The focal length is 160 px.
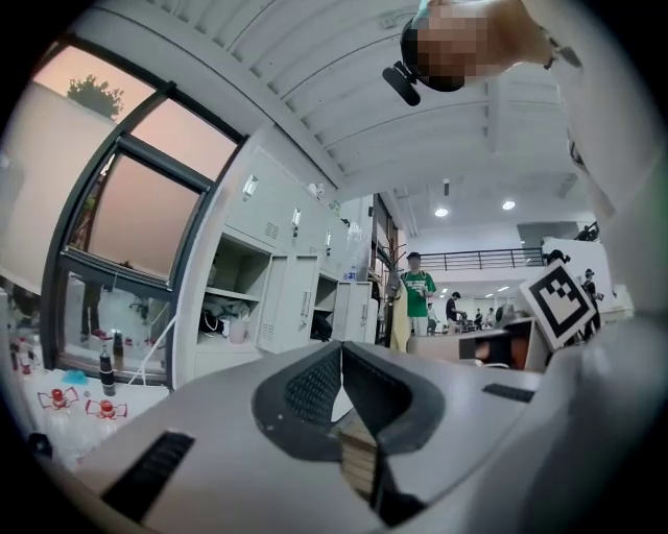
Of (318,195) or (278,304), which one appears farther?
(318,195)

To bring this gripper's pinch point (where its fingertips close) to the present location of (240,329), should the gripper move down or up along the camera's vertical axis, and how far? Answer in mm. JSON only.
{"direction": "down", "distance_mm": 220}

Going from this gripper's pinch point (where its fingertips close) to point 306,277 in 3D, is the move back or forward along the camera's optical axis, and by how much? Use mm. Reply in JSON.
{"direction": "forward", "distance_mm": 502}

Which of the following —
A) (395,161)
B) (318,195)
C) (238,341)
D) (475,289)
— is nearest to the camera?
(238,341)

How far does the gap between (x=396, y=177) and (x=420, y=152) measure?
40.8cm

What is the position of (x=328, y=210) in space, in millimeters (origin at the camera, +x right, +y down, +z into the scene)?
(-47, -398, 1076)

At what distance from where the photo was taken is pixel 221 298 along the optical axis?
2.205ft

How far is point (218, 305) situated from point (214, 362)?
0.978ft

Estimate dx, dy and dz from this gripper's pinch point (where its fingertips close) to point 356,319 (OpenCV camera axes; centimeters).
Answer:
(13.4, 29.8, 89.4)

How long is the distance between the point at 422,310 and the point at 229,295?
2088mm

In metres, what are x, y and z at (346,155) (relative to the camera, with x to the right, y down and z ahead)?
(0.136, -1.363, 1.710)

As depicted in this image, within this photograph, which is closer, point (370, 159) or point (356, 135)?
point (356, 135)

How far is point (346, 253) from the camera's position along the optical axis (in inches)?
49.29

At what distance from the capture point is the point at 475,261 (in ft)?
16.62

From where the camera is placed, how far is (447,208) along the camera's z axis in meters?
4.83

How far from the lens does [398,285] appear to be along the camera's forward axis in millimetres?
1481

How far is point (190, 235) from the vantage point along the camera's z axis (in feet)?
2.82

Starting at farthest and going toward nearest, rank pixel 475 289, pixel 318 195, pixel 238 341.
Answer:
pixel 475 289 > pixel 318 195 > pixel 238 341

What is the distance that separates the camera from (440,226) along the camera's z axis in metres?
5.96

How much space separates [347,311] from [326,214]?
68.3 centimetres

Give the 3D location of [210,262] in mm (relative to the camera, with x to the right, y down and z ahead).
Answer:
(-440, -15, 474)

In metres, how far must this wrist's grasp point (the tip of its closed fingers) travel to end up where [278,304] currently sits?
0.57

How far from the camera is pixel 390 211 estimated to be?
18.054 feet

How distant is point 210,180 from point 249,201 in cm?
80.8

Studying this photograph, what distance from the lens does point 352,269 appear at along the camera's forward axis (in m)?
1.26

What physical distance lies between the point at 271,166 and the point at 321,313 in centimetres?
101.3

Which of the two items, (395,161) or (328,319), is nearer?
(328,319)
